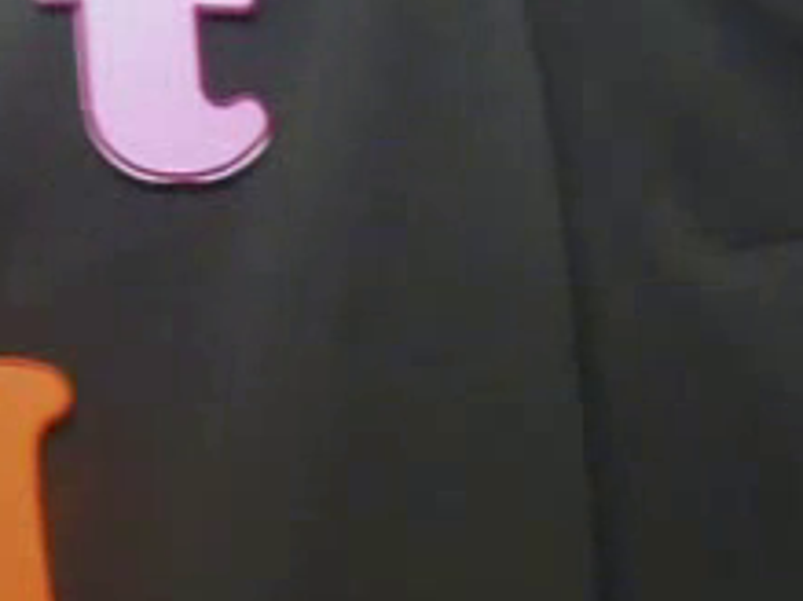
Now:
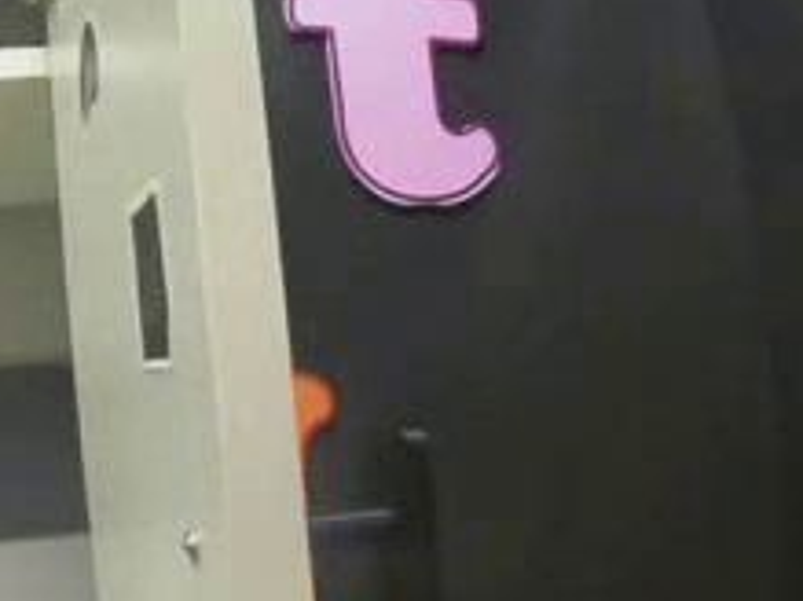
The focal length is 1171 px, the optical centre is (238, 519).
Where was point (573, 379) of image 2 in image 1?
[349, 366]
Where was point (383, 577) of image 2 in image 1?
[142, 581]
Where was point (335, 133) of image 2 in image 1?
[81, 108]
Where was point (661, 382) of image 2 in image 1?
[452, 370]
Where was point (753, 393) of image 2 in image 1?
[562, 381]
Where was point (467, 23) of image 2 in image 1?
out of view
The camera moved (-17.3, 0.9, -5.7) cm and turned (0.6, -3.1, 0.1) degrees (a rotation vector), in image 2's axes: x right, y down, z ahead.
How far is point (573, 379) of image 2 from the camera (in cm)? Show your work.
In image 1: (349, 366)
Lens distortion: too large to triangulate
Estimated depth ≈ 112.9 cm
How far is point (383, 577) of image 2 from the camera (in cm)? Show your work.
In image 1: (142, 581)
Lens distortion: too large to triangulate
Estimated depth ≈ 107.7 cm
